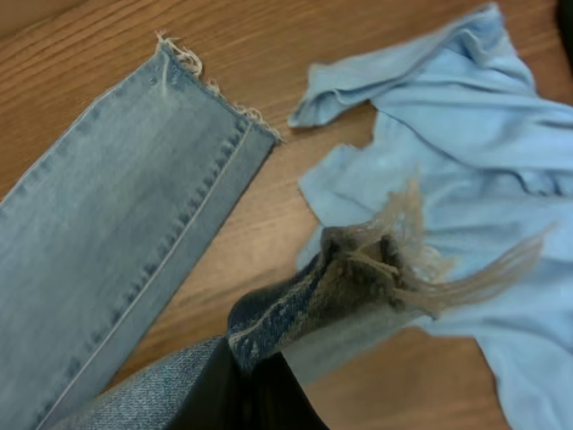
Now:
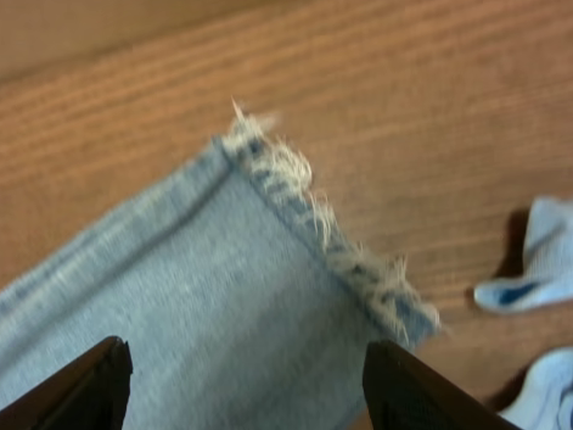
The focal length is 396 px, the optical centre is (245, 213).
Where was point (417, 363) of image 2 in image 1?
on the gripper
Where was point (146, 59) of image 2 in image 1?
[90, 13]
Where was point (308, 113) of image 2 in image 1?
[195, 35]
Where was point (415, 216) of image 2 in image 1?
[260, 88]
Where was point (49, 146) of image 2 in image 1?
[37, 79]
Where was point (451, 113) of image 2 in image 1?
[278, 24]
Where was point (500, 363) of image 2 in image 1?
[308, 161]
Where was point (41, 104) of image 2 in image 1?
[26, 52]
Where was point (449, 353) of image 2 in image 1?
[282, 160]
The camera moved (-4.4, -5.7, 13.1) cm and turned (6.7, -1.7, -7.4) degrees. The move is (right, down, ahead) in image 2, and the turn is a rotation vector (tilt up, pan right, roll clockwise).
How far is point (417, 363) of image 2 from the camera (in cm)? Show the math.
Same point in image 1: it moves with the camera, so can't triangulate
Estimated depth ≈ 7.7 cm
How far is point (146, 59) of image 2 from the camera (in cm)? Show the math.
Same point in image 1: (90, 13)
Lens distortion: small
Corrected for the turn = (90, 13) rotated by (-6.7, 1.7, 7.4) degrees = (133, 54)
Parallax in x = 133 − 146 = -13 px
Pixels from centre = 133 − 245 = -112 px
Depth = (focal length × move right − pixels from centre × move ahead) ÷ parallax = (396 × (-4.4) − (-112) × 13.1) ÷ (-13) = (-1742.4 − (-1467.2)) ÷ (-13) = -275.2 ÷ (-13) = 21.2 cm
